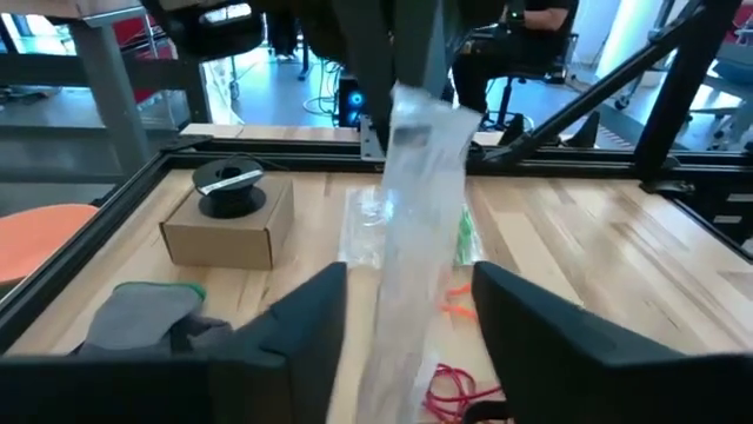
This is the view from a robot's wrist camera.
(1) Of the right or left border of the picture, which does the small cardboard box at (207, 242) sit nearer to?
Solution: Left
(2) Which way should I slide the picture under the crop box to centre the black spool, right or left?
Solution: Right
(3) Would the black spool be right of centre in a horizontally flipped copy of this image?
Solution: Yes
